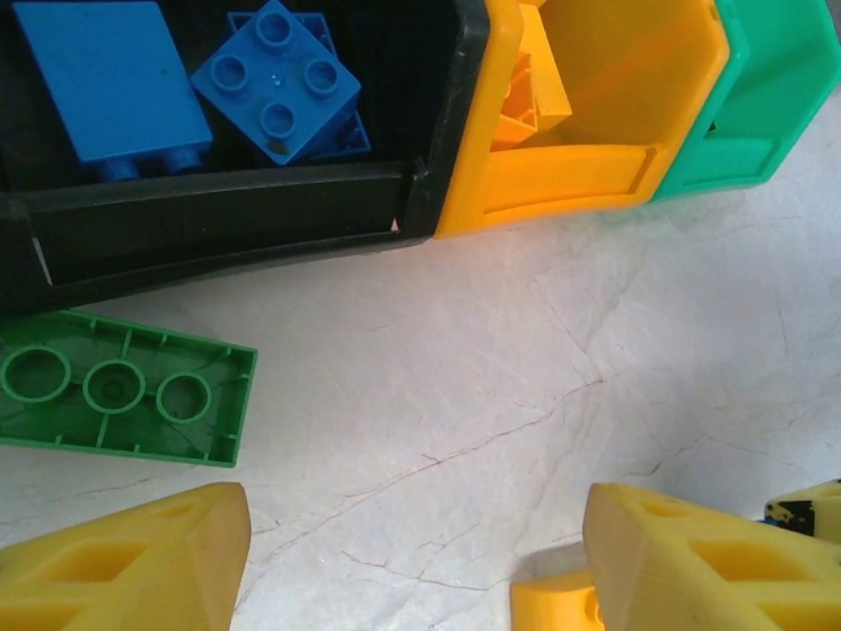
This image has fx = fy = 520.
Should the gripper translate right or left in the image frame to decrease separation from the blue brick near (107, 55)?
left
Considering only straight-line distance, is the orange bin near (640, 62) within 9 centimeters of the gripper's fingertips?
Nope
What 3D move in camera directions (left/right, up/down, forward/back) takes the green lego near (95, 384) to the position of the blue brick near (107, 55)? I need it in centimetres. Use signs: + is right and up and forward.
(+0.3, +7.9, -0.1)
